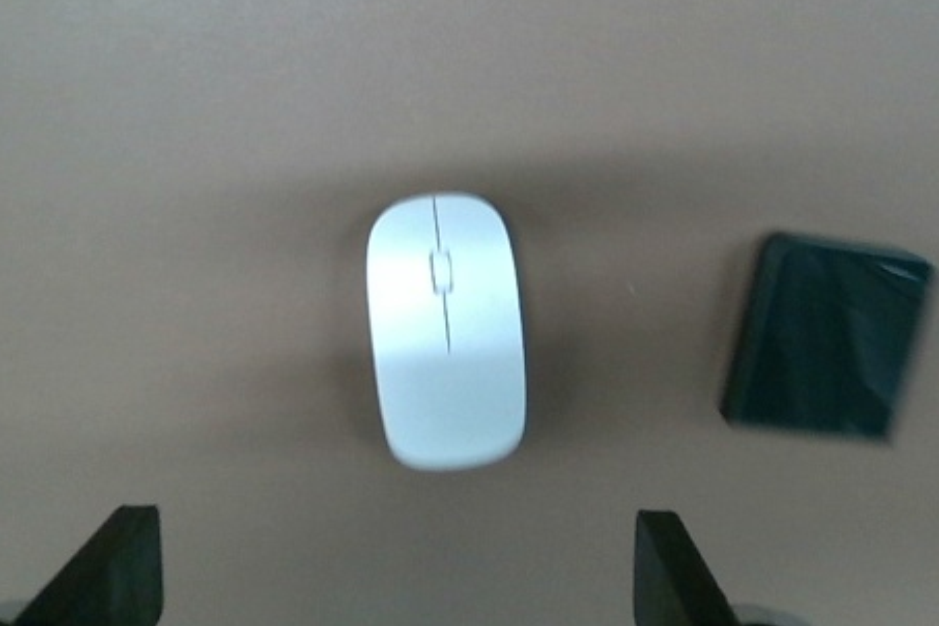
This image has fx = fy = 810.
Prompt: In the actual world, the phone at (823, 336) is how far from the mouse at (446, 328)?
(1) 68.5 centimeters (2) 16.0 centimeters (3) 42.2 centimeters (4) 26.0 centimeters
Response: 2

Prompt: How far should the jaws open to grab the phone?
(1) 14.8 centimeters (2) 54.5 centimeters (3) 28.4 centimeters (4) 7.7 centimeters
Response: 4

